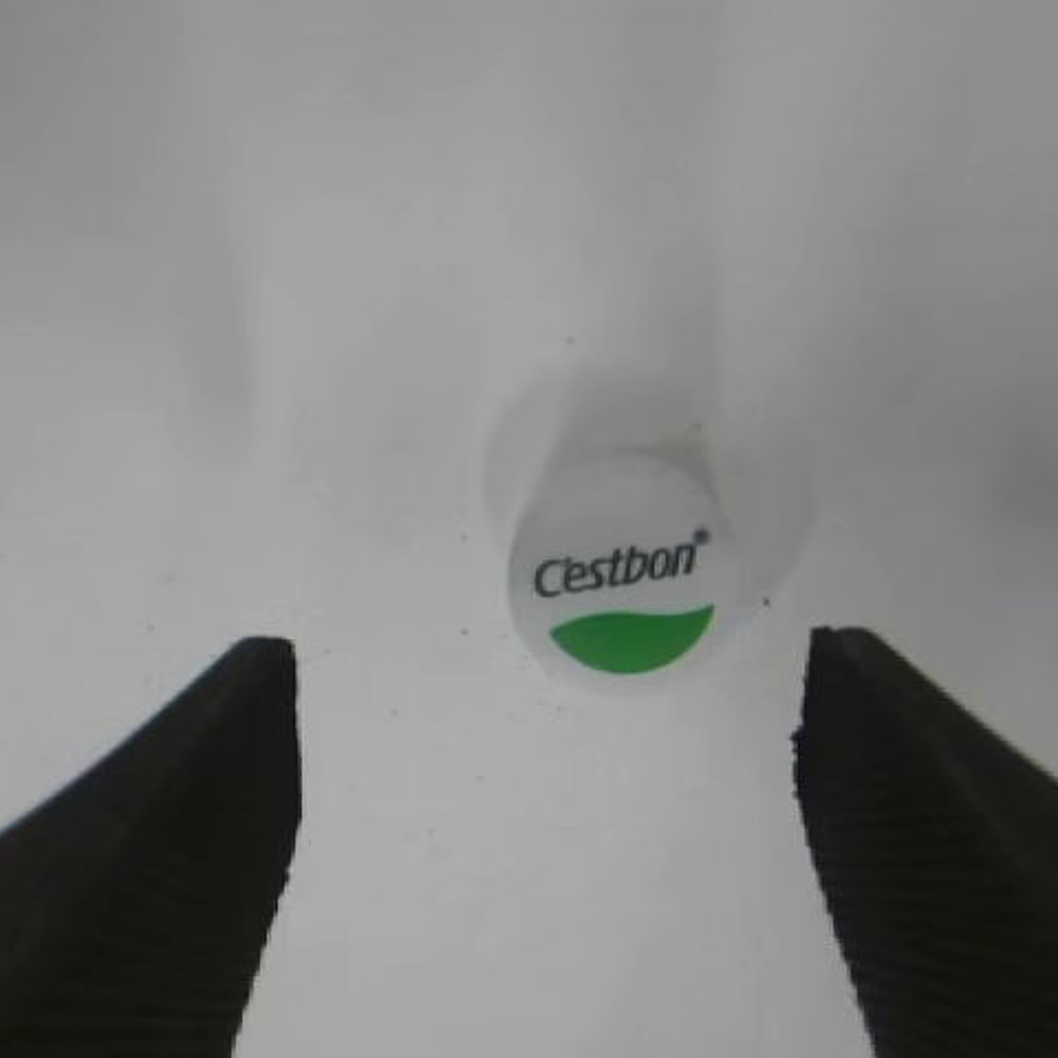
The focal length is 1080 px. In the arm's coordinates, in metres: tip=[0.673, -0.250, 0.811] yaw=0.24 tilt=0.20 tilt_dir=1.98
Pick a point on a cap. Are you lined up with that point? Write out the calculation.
Cap: pixel (627, 578)
Going straight down, the gripper lands at: (556, 678)
Error right in the picture ≈ 0.008 m
Error up in the picture ≈ 0.013 m
Picture right, in the arm's axes = (cos(yaw), sin(yaw)) = (cos(0.24), sin(0.24)) = (0.971, 0.238)
Picture up, in the arm's axes = (-sin(yaw), cos(yaw)) = (-0.238, 0.971)
Move = error right · picture right + error up · picture up = 0.008 · (0.971, 0.238) + 0.013 · (-0.238, 0.971) = (0.005, 0.015) m
New position = tip + move = (0.673, -0.250) + (0.005, 0.015) = (0.678, -0.235) m
Length of the move = √(0.005² + 0.015²) = 0.016 m
Lined up (within 0.02 m)? 0.016 < 0.02, so yes
